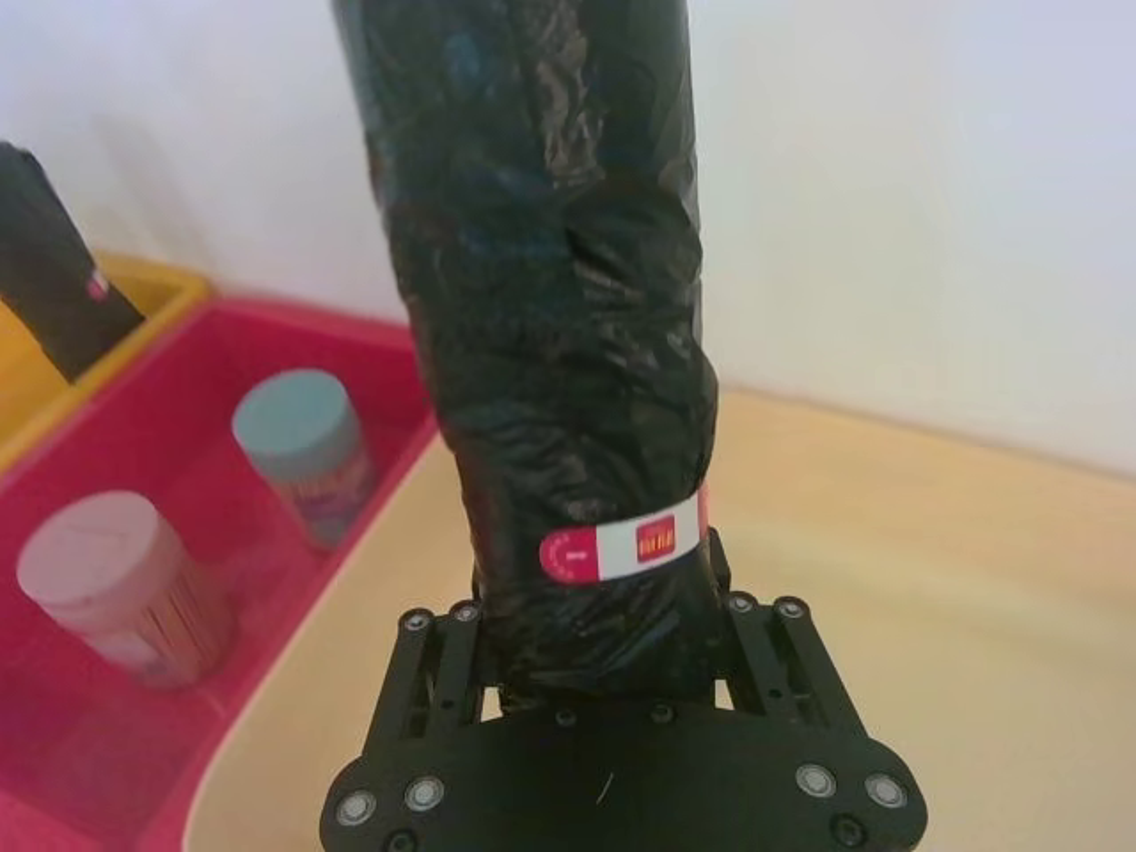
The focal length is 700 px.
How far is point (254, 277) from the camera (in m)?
0.387
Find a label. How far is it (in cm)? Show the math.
Location: (625, 549)
Edges: (544, 567), (704, 522)
Apparent size = √((704 - 544)² + (567 - 522)²) = 166 px
Physical size ≈ 2.9 cm
Distance = focal length · physical size / apparent size = 700 · 2.9 / 166 = 12.2 cm
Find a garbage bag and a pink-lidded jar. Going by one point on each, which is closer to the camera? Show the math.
Garbage bag: at (529, 123), depth ≈ 8.3 cm
Pink-lidded jar: at (109, 568), depth ≈ 25.0 cm
Comparison: 8.3 < 25.0
Answer: garbage bag
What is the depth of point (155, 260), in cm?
41.2
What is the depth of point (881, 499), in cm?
29.7
